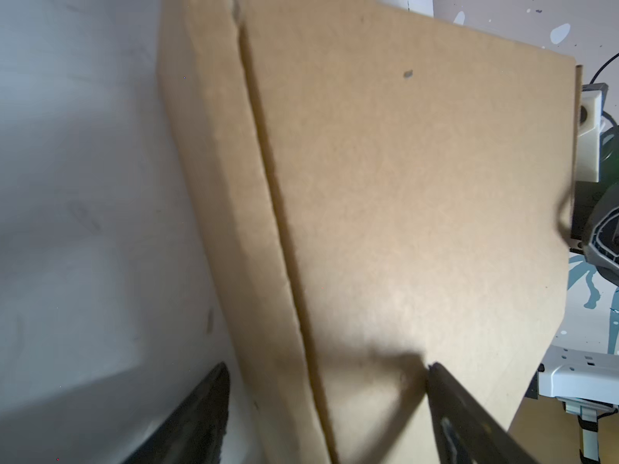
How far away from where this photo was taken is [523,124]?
0.13 meters

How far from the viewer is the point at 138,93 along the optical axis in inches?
3.08

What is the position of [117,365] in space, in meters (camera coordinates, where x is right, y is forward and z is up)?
(-0.051, 0.074, -0.033)

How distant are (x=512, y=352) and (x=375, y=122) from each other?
0.461ft

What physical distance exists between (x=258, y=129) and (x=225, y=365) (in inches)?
3.12

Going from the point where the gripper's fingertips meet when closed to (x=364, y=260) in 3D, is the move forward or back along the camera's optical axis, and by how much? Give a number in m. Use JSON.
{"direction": "back", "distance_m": 0.022}

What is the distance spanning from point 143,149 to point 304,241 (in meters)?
0.06

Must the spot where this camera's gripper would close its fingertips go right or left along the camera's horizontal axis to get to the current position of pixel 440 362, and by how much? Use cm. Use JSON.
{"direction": "right", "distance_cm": 4.4}

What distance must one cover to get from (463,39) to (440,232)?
72 millimetres

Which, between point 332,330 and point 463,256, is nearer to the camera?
point 332,330

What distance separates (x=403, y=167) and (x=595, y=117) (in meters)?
0.25

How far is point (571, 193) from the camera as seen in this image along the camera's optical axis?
18.8cm

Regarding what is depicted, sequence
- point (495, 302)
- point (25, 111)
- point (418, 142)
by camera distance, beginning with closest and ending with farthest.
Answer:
point (25, 111) < point (418, 142) < point (495, 302)

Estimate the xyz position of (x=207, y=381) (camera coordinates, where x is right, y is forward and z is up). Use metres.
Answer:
(-0.032, 0.086, -0.045)

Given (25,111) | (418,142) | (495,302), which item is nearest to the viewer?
(25,111)

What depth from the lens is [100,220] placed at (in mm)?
71

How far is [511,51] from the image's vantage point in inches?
4.74

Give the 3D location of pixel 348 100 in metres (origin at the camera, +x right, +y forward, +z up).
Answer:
(0.010, 0.066, 0.032)

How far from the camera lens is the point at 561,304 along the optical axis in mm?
185

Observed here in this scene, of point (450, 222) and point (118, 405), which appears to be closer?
point (118, 405)

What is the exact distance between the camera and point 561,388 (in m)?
0.37

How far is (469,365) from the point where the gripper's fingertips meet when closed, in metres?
0.06

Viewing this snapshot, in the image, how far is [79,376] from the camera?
68 mm

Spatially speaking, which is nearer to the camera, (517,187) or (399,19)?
(399,19)

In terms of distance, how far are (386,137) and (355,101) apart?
1.4cm

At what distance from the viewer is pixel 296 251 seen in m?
0.06

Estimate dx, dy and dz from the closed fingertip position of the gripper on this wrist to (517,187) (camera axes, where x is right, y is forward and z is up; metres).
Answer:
(0.104, 0.035, 0.070)
